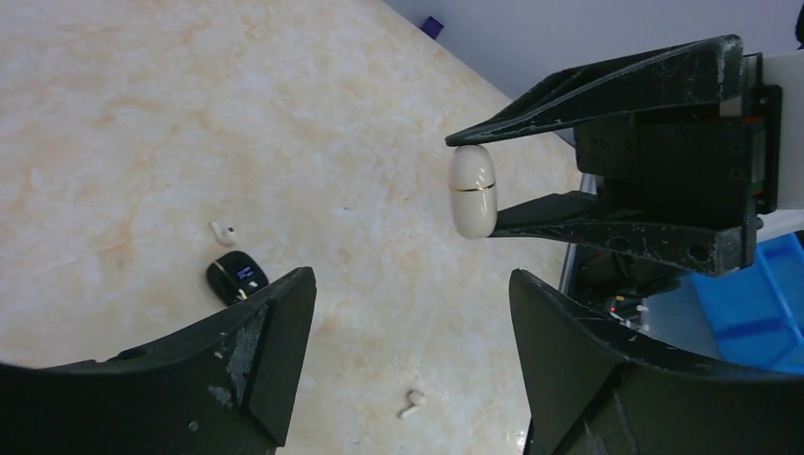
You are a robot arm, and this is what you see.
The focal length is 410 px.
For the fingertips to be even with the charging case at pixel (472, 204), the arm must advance 49 mm.
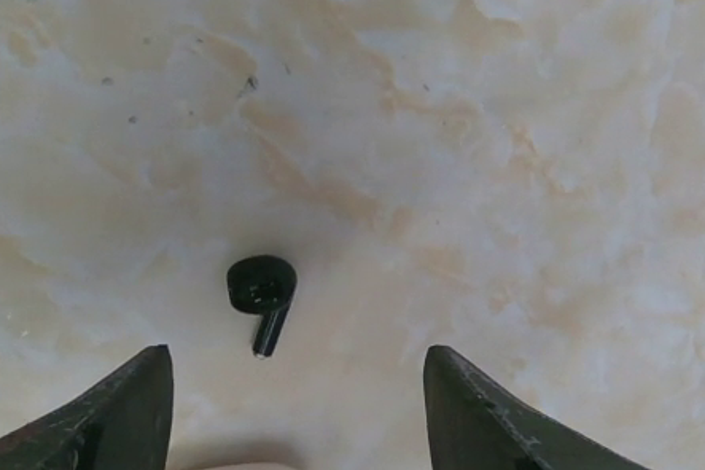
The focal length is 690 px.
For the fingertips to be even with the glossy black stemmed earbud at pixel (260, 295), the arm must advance 28 mm.
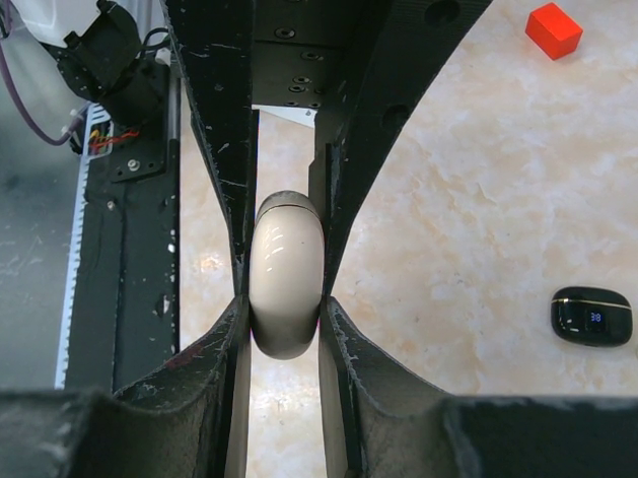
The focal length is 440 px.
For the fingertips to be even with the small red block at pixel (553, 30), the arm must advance 360 mm.
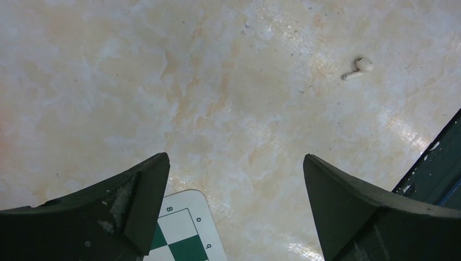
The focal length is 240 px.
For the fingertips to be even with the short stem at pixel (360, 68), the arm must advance 130 mm.
